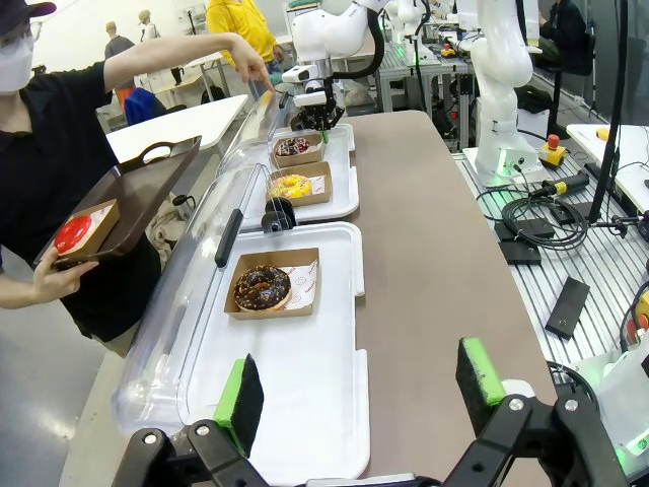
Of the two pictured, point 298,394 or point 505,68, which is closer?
point 298,394

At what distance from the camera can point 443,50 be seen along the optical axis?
7.323 ft

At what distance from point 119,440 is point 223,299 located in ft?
4.038

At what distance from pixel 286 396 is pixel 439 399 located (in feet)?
0.640

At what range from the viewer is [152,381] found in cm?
29.9

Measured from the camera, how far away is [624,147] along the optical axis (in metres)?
0.918

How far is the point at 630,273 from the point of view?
644 millimetres

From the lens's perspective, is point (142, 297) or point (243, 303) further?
point (142, 297)

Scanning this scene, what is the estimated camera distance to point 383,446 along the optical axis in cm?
38.5

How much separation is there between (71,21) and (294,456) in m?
5.048

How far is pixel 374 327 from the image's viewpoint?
20.42 inches

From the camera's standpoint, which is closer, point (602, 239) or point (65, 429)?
point (602, 239)

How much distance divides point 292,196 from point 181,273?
1.339 feet

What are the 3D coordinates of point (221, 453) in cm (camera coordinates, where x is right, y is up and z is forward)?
(-2.6, -5.3, 8.3)

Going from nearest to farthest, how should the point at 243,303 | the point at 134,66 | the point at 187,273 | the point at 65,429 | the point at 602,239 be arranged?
the point at 187,273 → the point at 243,303 → the point at 134,66 → the point at 602,239 → the point at 65,429

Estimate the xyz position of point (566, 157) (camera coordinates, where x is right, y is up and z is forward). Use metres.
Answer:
(0.800, 0.300, 1.004)

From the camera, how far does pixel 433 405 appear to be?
0.414 m

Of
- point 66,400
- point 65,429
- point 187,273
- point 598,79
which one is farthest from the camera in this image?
point 598,79

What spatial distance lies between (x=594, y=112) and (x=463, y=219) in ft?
11.316

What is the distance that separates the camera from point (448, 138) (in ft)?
8.413

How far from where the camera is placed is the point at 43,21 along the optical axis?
2.908 metres

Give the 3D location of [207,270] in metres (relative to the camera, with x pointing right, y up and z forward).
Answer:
(-0.122, -0.023, 0.373)

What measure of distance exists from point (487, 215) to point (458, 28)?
2.287 m
